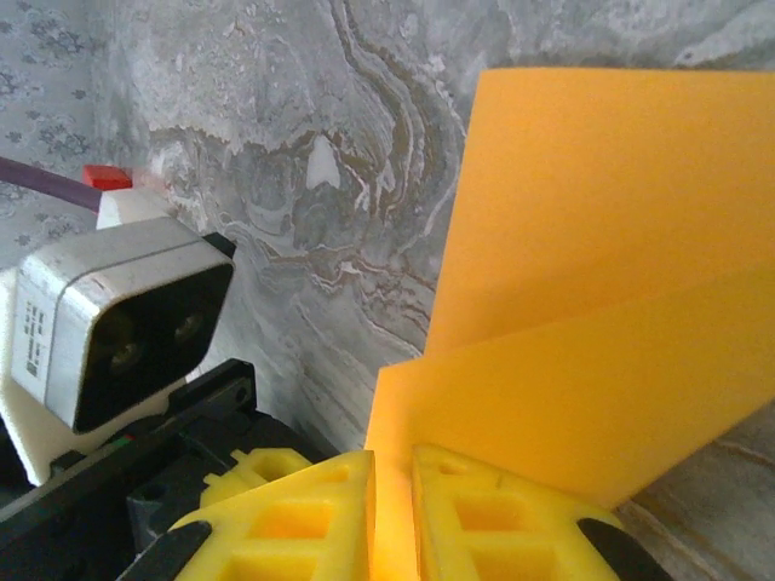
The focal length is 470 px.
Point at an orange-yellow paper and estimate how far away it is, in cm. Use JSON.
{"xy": [618, 187], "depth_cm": 7.8}
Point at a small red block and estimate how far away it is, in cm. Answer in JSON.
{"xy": [105, 178], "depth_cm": 39.9}
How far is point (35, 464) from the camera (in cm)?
12.4
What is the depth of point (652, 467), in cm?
6.9
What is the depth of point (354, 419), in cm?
15.5
